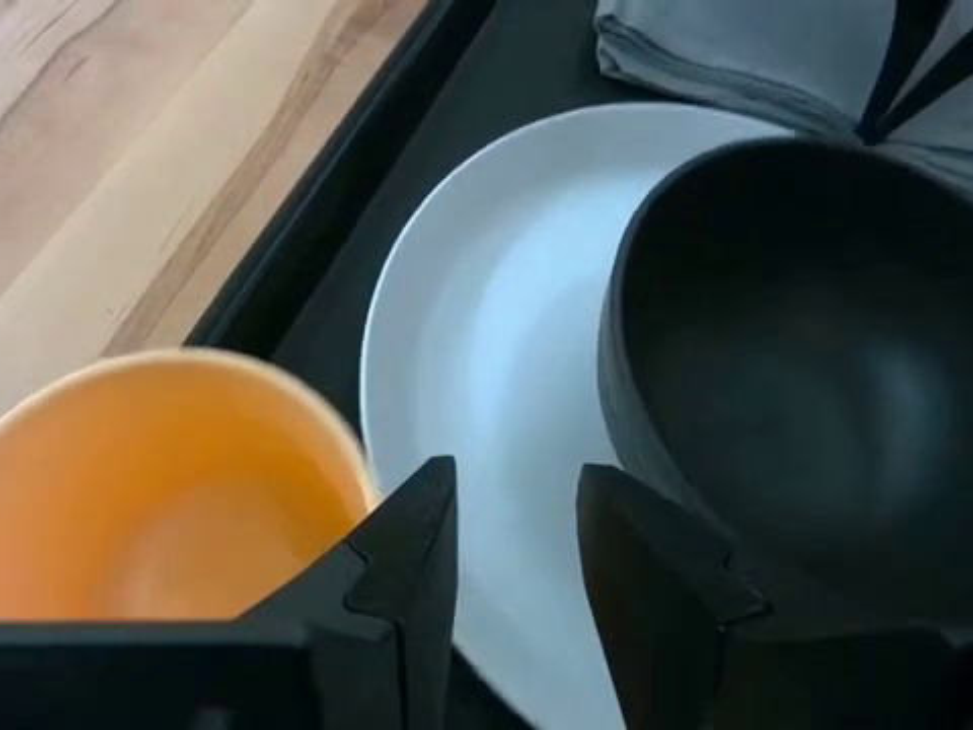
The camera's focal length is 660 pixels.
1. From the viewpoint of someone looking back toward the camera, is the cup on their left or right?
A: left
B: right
B
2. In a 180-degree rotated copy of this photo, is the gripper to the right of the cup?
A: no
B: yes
A
